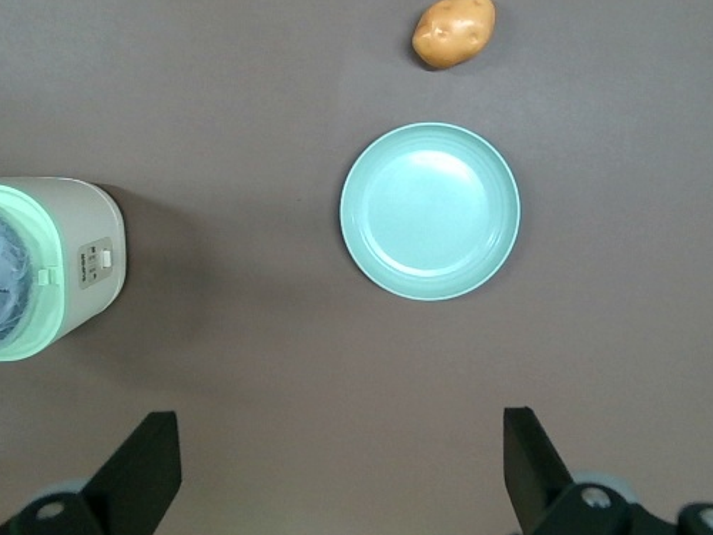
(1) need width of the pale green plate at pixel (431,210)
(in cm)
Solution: I'd say 20.0 cm.
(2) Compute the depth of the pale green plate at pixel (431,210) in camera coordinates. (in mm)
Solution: The camera is 625 mm from the pale green plate at pixel (431,210).
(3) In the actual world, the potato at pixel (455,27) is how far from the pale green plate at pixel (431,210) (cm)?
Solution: Just about 19.8 cm.
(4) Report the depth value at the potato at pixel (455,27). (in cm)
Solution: Roughly 55.6 cm from the viewpoint.
